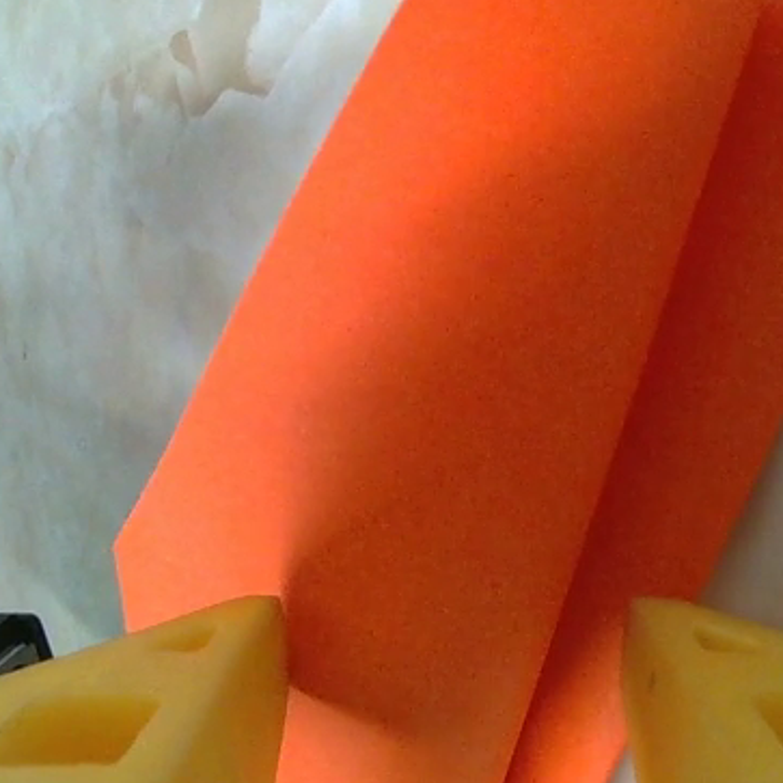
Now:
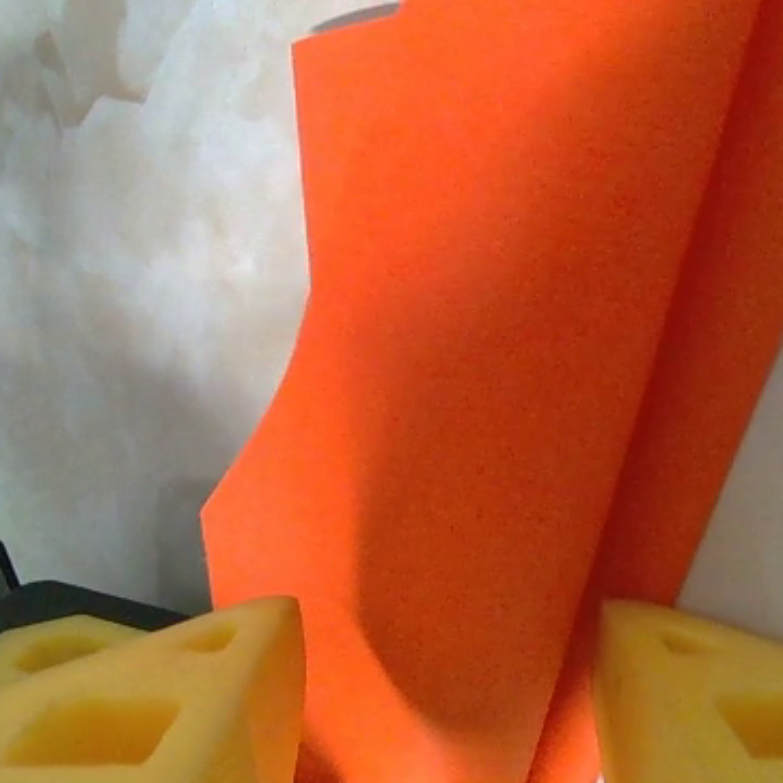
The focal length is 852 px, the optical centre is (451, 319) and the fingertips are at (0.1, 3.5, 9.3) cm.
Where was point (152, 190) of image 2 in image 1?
[263, 175]
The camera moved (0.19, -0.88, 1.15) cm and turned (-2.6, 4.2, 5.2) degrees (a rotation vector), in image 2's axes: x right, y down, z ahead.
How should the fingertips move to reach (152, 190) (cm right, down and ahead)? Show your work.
Match in image 1: (263, 175)
Lens distortion: small
Without the rotation = (263, 175) rotated by (2.6, -4.2, -5.2) degrees = (180, 153)
Parallax in y = 153 - 190 = -37 px
Pixels from centre = 153 - 319 = -166 px
Depth = (focal length * move down - pixels from centre * move ahead) / parallax = (852 * (-0.88) - (-166) * 1.15) / (-37) = (-749.76 - (-190.9)) / (-37) = -558.86 / (-37) = 15.1 cm
Right of the camera = (x - centre x) * depth / focal length = (152 - 451) * 15.1 / 852 = -5.3 cm
Down from the camera = (y - centre y) * depth / focal length = (190 - 319) * 15.1 / 852 = -2.3 cm
Offset = (right, down, depth) - fingertips = (-5.3, -2.3, 15.1) - (0.1, 3.5, 9.3) = (-5.4, -5.8, 5.8) cm
Is that point where the fingertips would close? no
